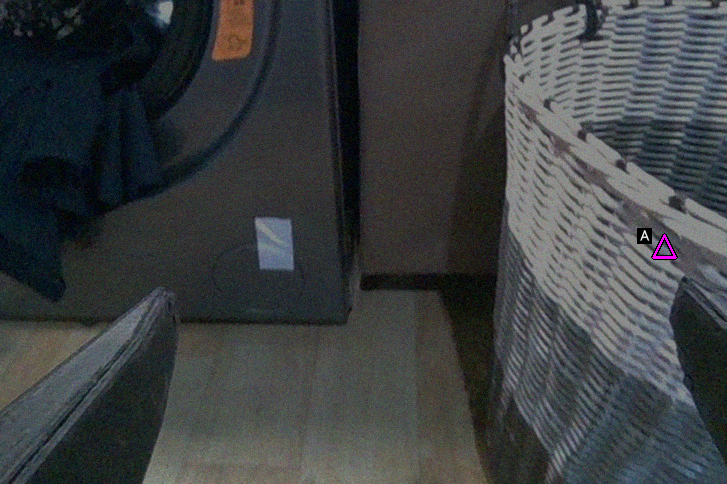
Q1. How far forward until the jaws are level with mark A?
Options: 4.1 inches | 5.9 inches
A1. 5.9 inches

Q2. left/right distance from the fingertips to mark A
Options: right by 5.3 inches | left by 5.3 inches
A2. right by 5.3 inches

